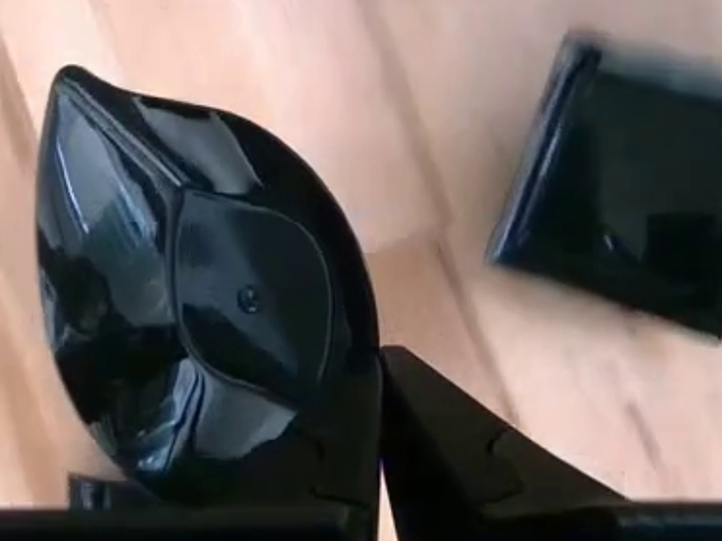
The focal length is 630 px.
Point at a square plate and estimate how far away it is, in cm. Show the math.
Position in the image: (670, 141)
Endpoints: (619, 302), (699, 62)
Span in the image = sqrt((699 - 619)**2 + (302 - 62)**2) = 253 px
Real span ~ 6.6 cm
Distance from the camera = focal length * real span / span in the image = 630 * 6.6 / 253 = 16.4 cm
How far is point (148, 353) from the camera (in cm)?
12.2
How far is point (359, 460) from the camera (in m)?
0.066
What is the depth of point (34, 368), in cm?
24.4
